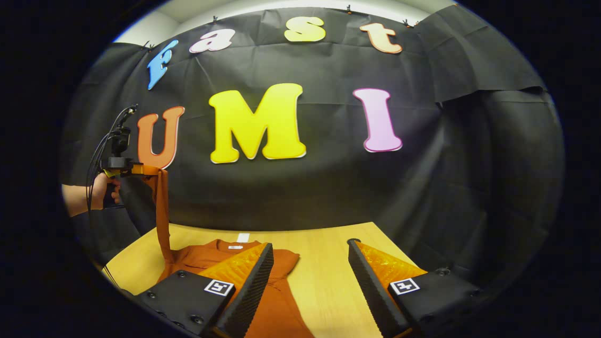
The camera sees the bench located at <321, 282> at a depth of 14.4 inches.
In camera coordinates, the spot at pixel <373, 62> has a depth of 22.6 inches.
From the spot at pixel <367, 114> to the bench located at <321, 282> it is 26.1 inches.
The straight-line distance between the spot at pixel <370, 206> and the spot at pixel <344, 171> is 9.2 inches.
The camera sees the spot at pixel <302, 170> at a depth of 23.6 inches.
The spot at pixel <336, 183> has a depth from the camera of 24.6 inches.
